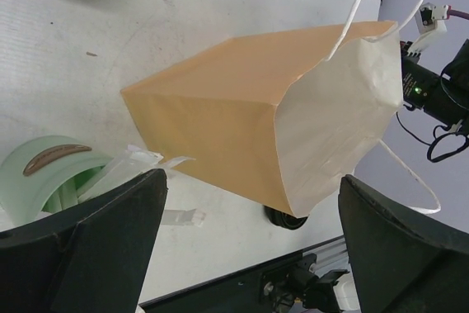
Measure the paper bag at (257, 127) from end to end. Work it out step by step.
True size ≈ 32.0 cm
Edges: (146, 142), (397, 110)
Size in the image = √((397 - 146)² + (142 - 110)²) = 253 px
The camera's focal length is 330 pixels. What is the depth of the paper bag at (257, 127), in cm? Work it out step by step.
Depth = focal length × true size / size in the image = 330 × 32.0 / 253 = 41.7 cm
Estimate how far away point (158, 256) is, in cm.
49.1
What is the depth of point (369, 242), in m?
0.105
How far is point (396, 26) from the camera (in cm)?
34.7
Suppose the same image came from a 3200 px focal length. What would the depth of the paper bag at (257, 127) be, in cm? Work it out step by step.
Depth = focal length × true size / size in the image = 3200 × 32.0 / 253 = 404.7 cm
